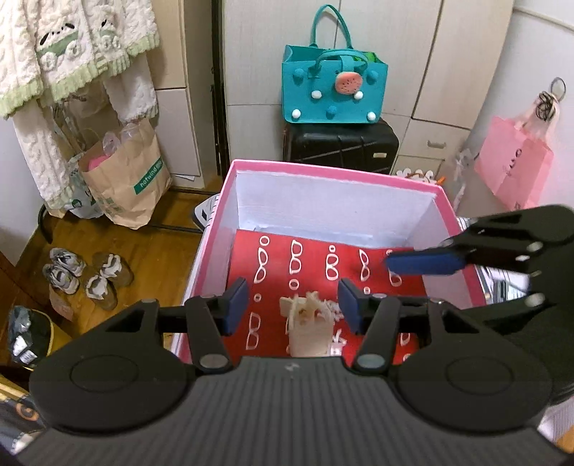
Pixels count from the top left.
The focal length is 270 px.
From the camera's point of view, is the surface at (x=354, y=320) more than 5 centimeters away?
Yes
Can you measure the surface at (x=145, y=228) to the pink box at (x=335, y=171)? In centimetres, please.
111.5 centimeters
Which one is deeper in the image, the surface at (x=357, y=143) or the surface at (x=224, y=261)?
The surface at (x=357, y=143), it's more distant.
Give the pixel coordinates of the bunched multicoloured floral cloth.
I can't tell, because I don't see any bunched multicoloured floral cloth.
